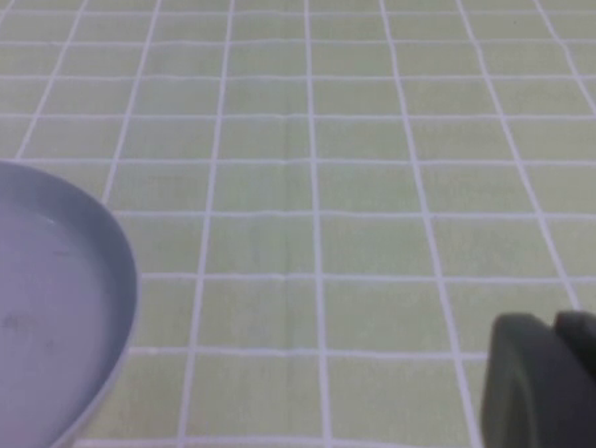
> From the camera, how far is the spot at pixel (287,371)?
approx. 11.6 in
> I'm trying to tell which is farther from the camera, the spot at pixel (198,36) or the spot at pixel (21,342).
the spot at pixel (198,36)
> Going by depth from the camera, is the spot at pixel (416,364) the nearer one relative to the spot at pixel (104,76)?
yes
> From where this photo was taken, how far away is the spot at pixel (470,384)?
approx. 11.5 in
